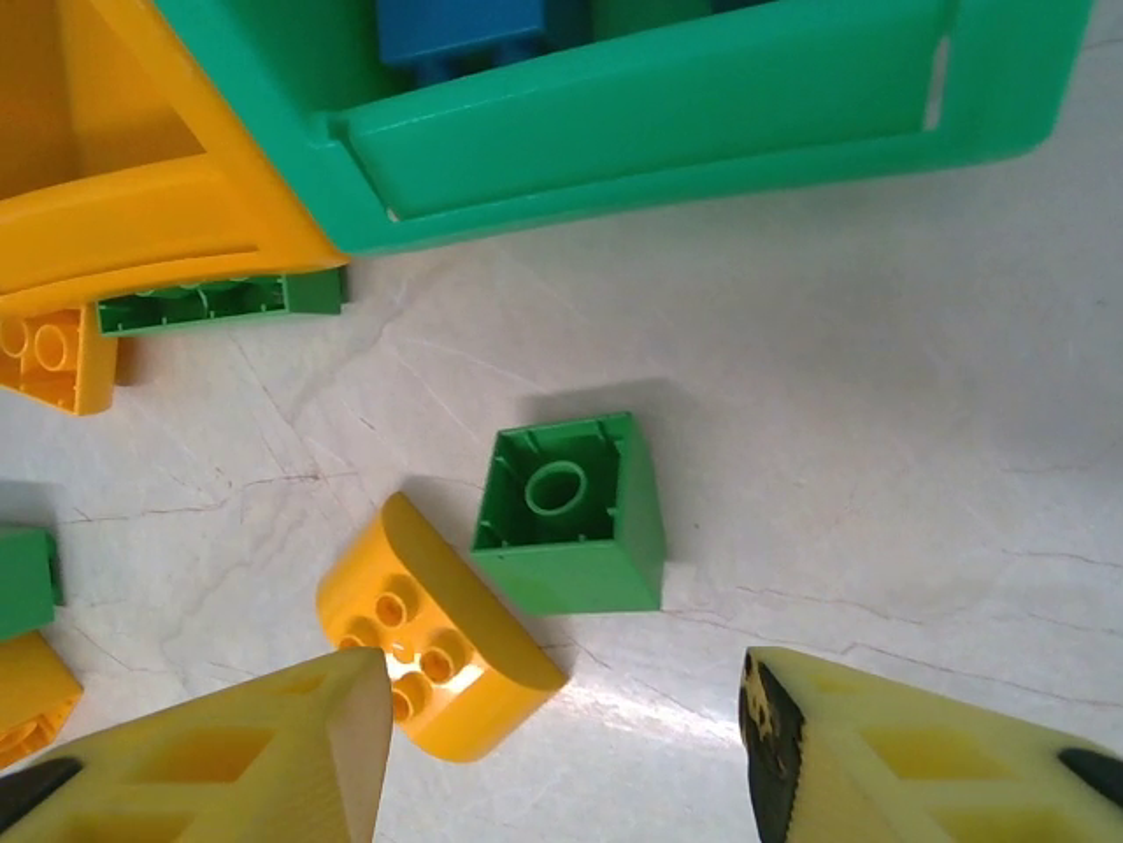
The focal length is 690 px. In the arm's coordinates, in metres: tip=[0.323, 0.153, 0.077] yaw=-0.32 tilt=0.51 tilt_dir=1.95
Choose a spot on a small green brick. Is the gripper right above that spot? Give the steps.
Small green brick: pixel (571, 513)
Spot straight below the gripper: (643, 585)
Error right in the image: about -0.014 m
Error up in the image: about 0.014 m
Image right, in the arm's axes = (cos(yaw), sin(yaw)) = (cos(-0.32), sin(-0.32)) = (0.949, -0.315)
Image up, in the arm's axes = (-sin(yaw), cos(yaw)) = (0.315, 0.949)
Move = error right * image right + error up * image up = -0.014 * (0.949, -0.315) + 0.014 * (0.315, 0.949) = (-0.009, 0.018) m
Target = tip + move = (0.323, 0.153) + (-0.009, 0.018) = (0.314, 0.171) m
Length of the move = sqrt((-0.009)^2 + 0.018^2) = 0.02012 m
Lined up (within 0.02 m)? 0.02012 >= 0.02, so no
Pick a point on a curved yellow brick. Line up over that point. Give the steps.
Curved yellow brick: pixel (436, 634)
Spot straight below the gripper: (643, 585)
Error right in the image: about -0.048 m
Error up in the image: about -0.017 m
Image right, in the arm's axes = (cos(yaw), sin(yaw)) = (cos(-0.32), sin(-0.32)) = (0.949, -0.315)
Image up, in the arm's axes = (-sin(yaw), cos(yaw)) = (0.315, 0.949)
Move = error right * image right + error up * image up = -0.048 * (0.949, -0.315) + (-0.017) * (0.315, 0.949) = (-0.051, -0.001) m
Target = tip + move = (0.323, 0.153) + (-0.051, -0.001) = (0.272, 0.152) m
Length of the move = sqrt((-0.051)^2 + (-0.001)^2) = 0.051 m
Already lined up (within 0.02 m)? 0.051 >= 0.02, so no
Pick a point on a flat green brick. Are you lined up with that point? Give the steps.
Flat green brick: pixel (220, 304)
Spot straight below the gripper: (643, 585)
Error right in the image: about -0.105 m
Error up in the image: about 0.059 m
Image right, in the arm's axes = (cos(yaw), sin(yaw)) = (cos(-0.32), sin(-0.32)) = (0.949, -0.315)
Image up, in the arm's axes = (-sin(yaw), cos(yaw)) = (0.315, 0.949)
Move = error right * image right + error up * image up = -0.105 * (0.949, -0.315) + 0.059 * (0.315, 0.949) = (-0.081, 0.089) m
Target = tip + move = (0.323, 0.153) + (-0.081, 0.089) = (0.242, 0.242) m
Length of the move = sqrt((-0.081)^2 + 0.089^2) = 0.120 m
Lined up (within 0.02 m)? 0.120 >= 0.02, so no
